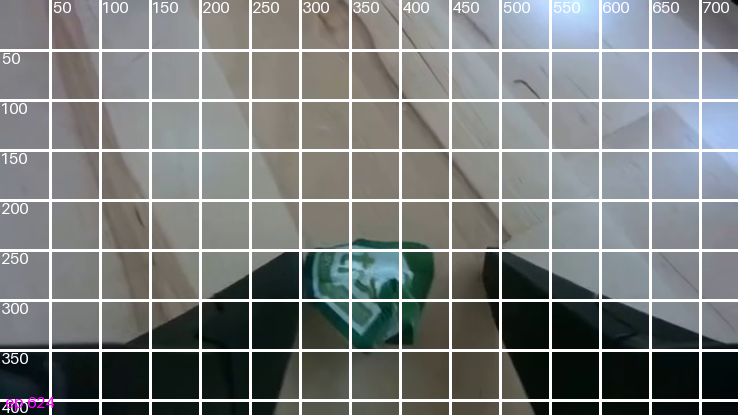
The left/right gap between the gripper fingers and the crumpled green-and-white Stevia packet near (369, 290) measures 10 mm to the left.
